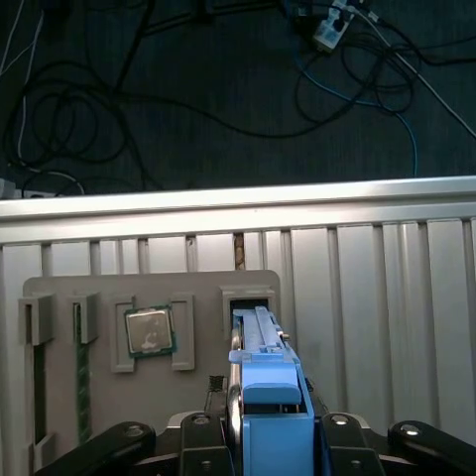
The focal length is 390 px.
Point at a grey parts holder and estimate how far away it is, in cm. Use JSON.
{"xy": [148, 389], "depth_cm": 31.4}
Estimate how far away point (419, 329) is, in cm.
33.5
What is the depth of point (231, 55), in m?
1.17
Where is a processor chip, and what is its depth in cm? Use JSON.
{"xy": [150, 336], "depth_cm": 30.4}
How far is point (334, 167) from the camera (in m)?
1.19
